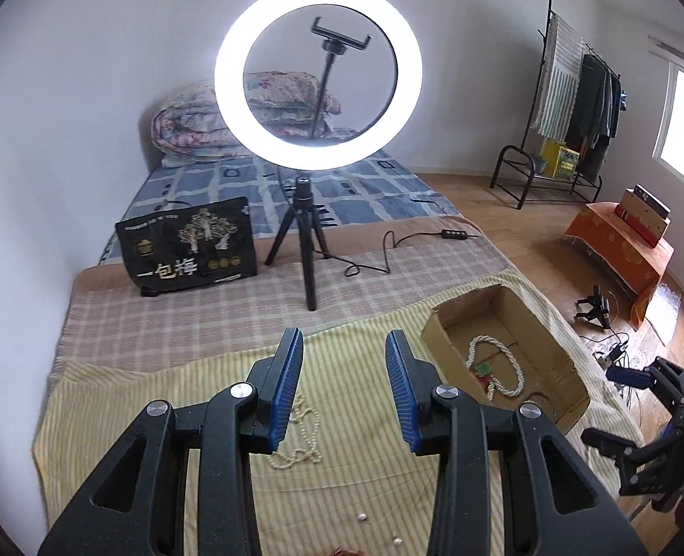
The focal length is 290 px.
Find the depth of the spot at <275, 294>. 46.7cm
Find the depth of the spot at <192, 146>. 86.8cm
Find the depth of the spot at <532, 290>. 51.2cm
Find the depth of the spot at <316, 48>. 111.9cm
Find the depth of the spot at <369, 29>. 23.9cm
Find the depth of the spot at <433, 196>. 85.0cm
Find the real distance, not the image one, between the spot at <275, 294> and the spot at <532, 290>. 51.9cm
